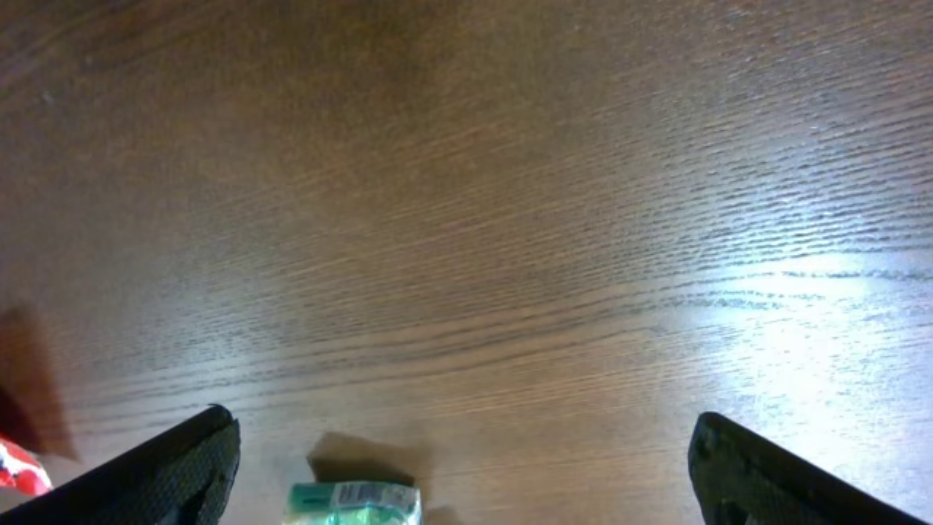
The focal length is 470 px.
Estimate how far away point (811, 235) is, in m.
0.172
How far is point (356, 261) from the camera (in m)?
0.203
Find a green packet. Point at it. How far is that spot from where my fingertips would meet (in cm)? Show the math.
Where the fingertips would meet: pixel (461, 434), depth ≈ 9.5 cm
Green packet: pixel (354, 502), depth ≈ 25.3 cm
Ahead = object depth − fingertip depth = 25.3 − 9.5 = 15.8 cm
Right of the fingertips ≈ -5.7 cm
Down from the fingertips ≈ 9.5 cm
Total distance = √(ahead² + right² + down²) = √(15.8² + (-5.7)² + 9.5²) = 19.3 cm
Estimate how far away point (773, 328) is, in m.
0.191
